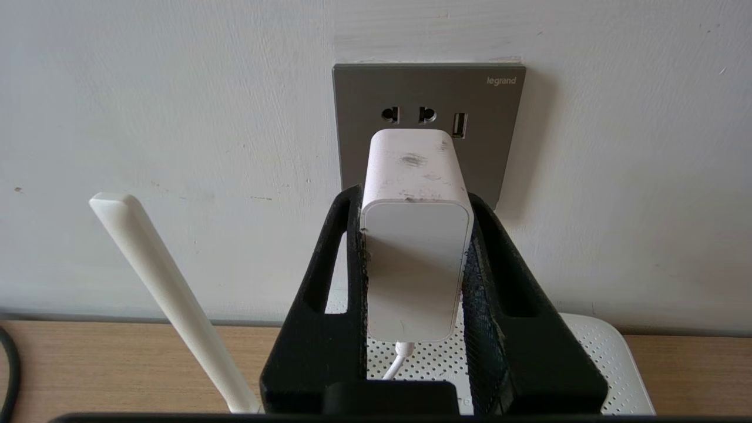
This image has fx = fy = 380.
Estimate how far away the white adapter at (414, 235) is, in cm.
10.5
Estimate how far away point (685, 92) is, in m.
0.173
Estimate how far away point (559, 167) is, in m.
0.197
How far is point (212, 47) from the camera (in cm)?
16.9
